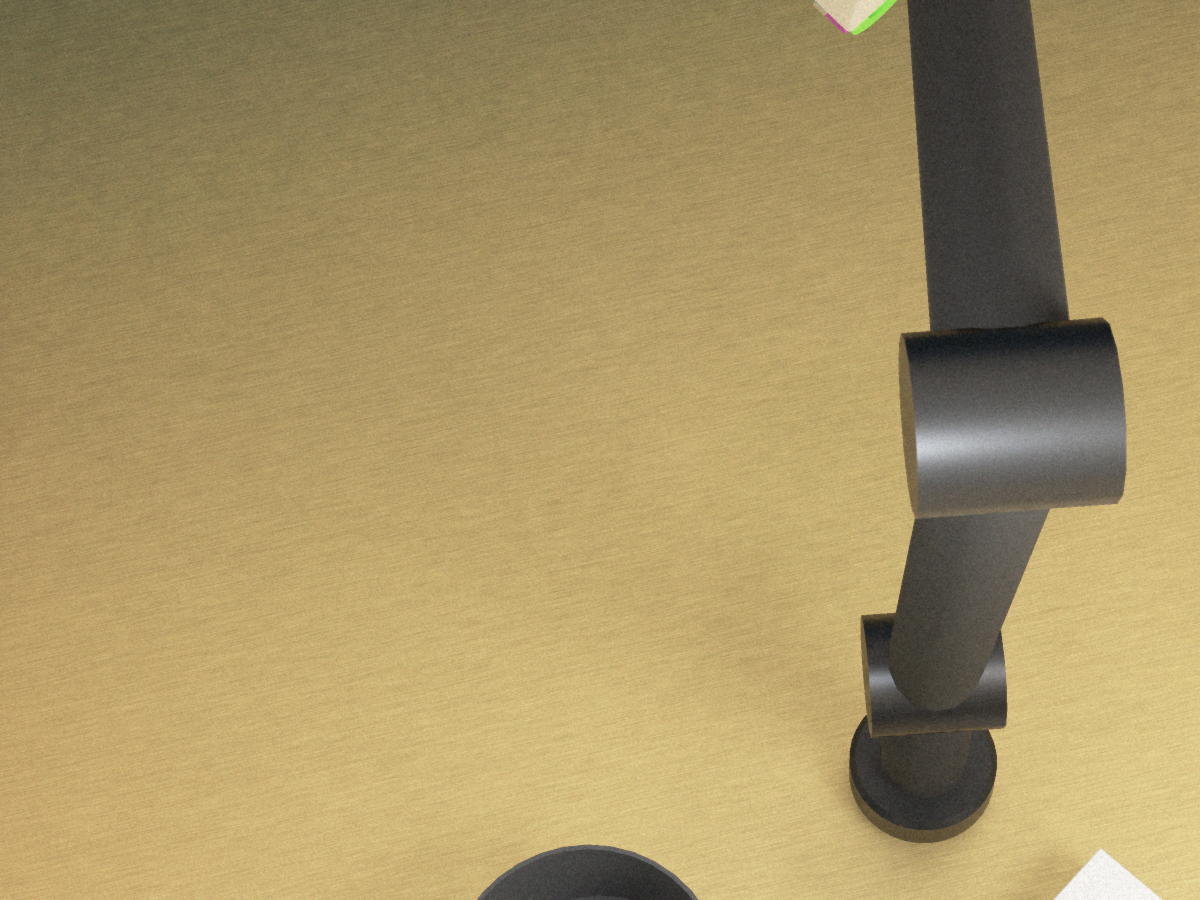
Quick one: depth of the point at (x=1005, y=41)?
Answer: around 3.5 feet
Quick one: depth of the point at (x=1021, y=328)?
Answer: around 3.1 feet
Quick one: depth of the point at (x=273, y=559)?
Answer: around 5.6 feet
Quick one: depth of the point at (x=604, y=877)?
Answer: around 5.1 feet
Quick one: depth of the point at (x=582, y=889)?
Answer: around 5.1 feet
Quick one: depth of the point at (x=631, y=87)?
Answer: around 6.2 feet
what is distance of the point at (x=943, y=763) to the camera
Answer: around 4.9 feet
